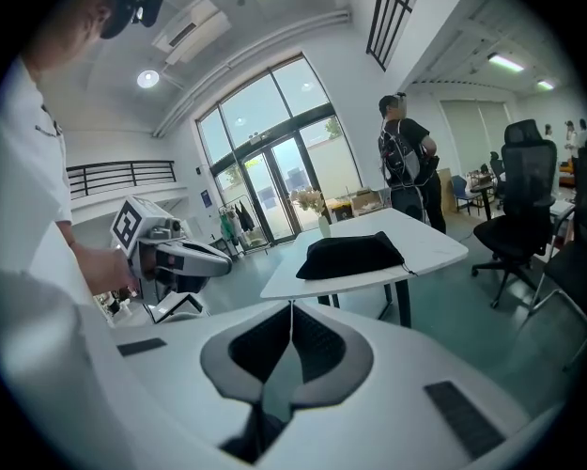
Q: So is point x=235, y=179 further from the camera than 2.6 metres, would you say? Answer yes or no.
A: Yes.
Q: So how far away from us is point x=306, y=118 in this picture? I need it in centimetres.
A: Approx. 262.6 centimetres.
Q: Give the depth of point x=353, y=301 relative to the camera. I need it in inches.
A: Approx. 45.9 inches.
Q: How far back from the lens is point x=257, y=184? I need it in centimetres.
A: Approx. 342.6 centimetres.
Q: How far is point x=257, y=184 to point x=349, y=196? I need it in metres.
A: Approx. 2.239 metres.
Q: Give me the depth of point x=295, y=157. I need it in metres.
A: Approx. 3.022 metres.
